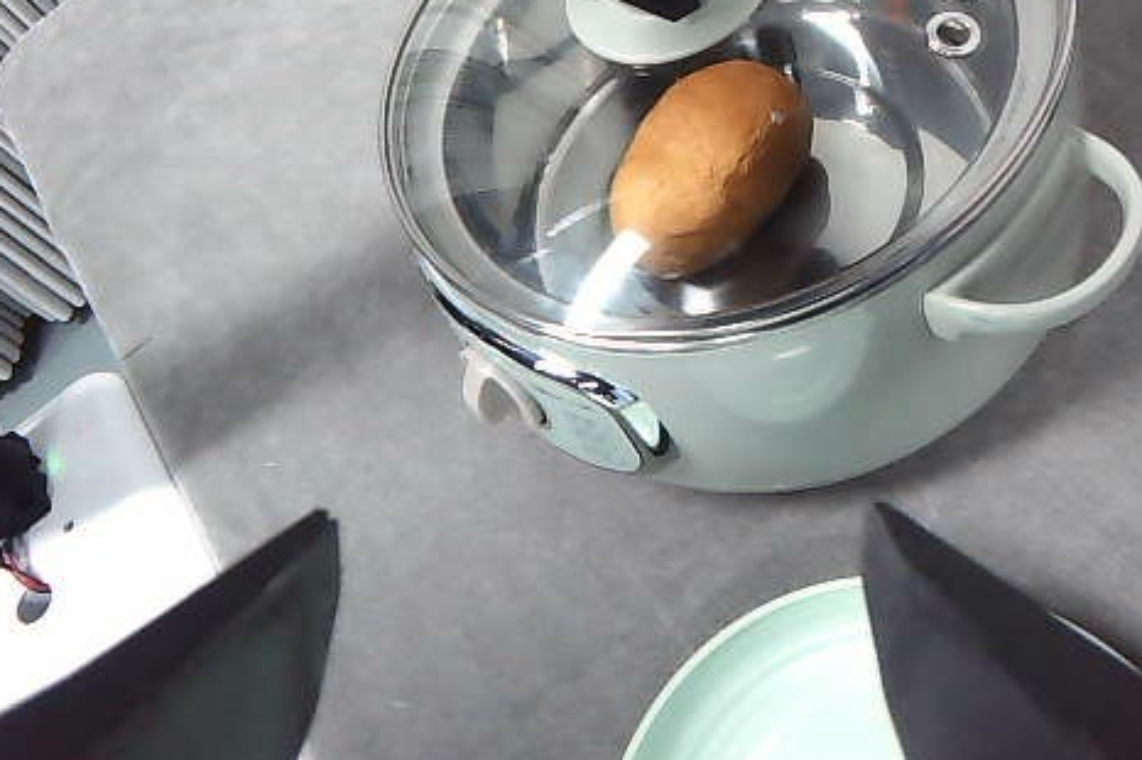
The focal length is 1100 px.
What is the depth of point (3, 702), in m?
0.509
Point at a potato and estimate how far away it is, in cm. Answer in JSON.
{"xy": [714, 167], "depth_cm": 40.2}
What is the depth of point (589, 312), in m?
0.352
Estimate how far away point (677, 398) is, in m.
0.351
